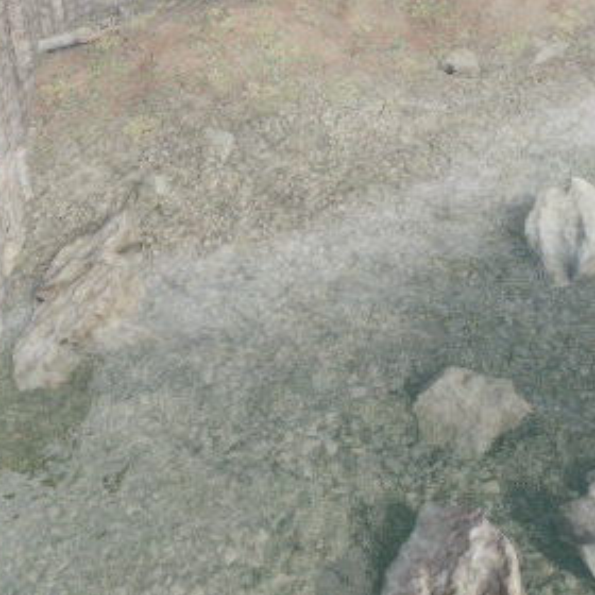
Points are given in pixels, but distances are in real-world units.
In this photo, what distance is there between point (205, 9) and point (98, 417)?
15445 millimetres

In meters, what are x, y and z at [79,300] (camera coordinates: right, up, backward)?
(-4.78, -0.06, -14.24)

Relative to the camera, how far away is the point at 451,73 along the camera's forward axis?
22.6 metres

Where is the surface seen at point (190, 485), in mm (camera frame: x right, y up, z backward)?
(-1954, -3298, -11978)

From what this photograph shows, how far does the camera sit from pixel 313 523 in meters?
11.4

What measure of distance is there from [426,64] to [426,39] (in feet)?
5.15

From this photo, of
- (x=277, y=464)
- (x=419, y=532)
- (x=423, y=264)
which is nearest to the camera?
(x=419, y=532)

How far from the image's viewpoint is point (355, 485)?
11923 millimetres

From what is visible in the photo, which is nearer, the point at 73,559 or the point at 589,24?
the point at 73,559

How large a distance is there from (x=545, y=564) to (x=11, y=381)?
10.2m

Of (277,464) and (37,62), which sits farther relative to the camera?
(37,62)

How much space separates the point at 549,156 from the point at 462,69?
4862 mm

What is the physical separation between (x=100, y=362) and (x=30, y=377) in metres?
1.51

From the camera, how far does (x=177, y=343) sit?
14547mm

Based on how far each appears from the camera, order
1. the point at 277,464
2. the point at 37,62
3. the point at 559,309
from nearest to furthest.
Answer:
the point at 277,464 → the point at 559,309 → the point at 37,62

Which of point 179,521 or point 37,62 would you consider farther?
point 37,62

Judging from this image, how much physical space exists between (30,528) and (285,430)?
16.0ft

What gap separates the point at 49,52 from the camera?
21882mm

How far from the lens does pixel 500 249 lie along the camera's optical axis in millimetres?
16672

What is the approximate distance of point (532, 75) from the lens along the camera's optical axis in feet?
74.8

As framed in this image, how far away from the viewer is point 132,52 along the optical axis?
21.2 metres

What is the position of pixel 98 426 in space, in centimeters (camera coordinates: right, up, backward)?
(-396, -253, -1304)

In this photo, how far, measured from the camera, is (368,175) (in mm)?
18634
